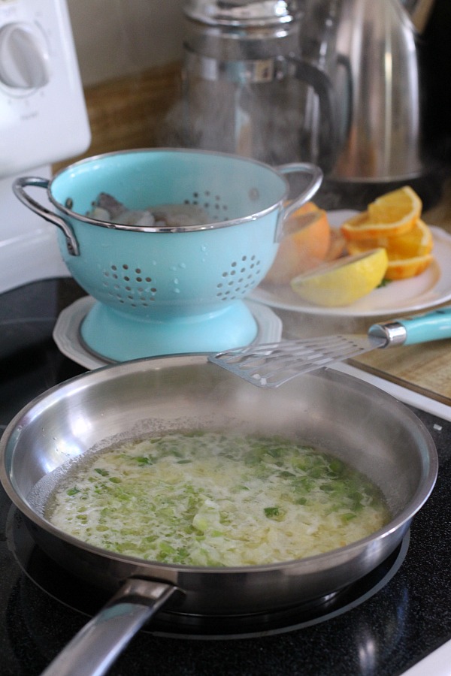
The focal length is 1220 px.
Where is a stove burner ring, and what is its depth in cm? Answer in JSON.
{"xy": [195, 623], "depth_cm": 76.5}
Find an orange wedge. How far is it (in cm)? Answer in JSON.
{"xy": [401, 251], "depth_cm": 119.0}
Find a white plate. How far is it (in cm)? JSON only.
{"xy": [94, 361], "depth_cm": 101.4}
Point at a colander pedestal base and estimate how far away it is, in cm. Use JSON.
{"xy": [166, 332], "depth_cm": 101.7}
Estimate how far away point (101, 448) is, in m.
0.910
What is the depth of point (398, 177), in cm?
130.4
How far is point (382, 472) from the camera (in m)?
0.880
